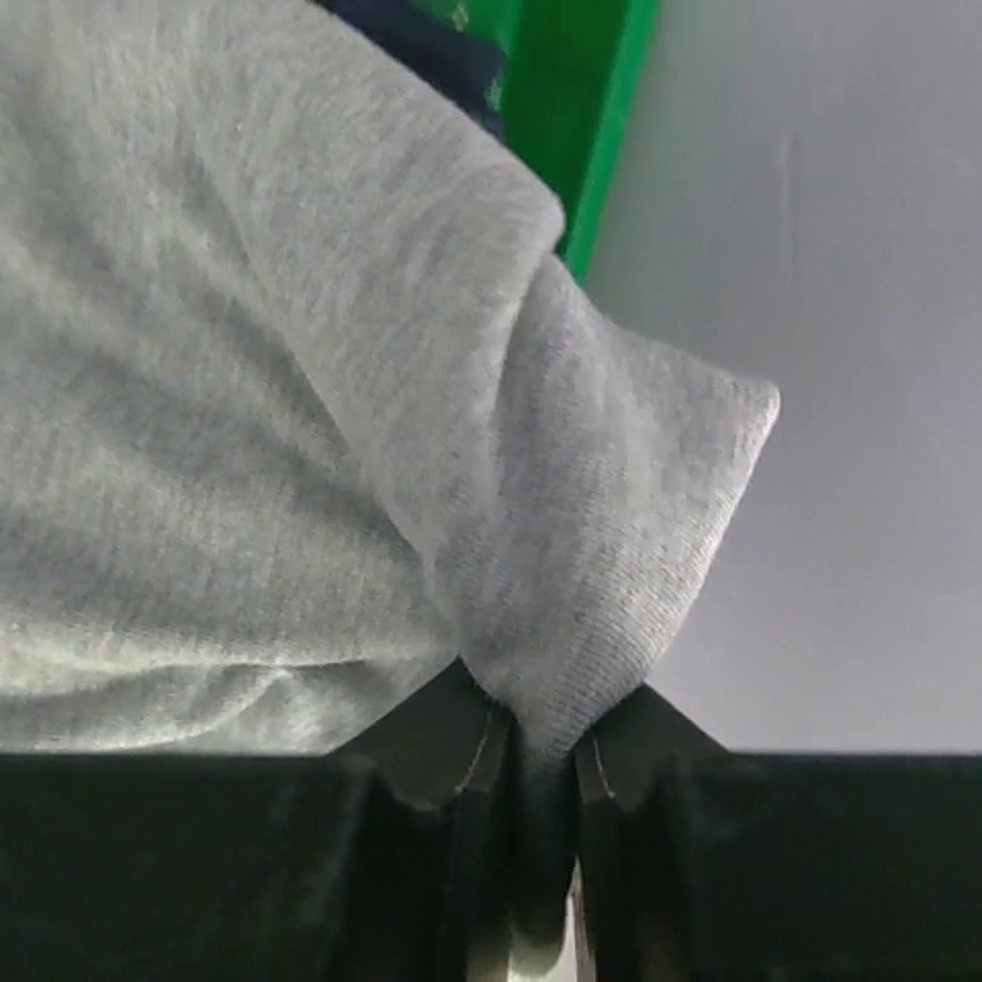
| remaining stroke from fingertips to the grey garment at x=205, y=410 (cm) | 4 |
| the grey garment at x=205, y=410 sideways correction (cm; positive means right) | -7 |
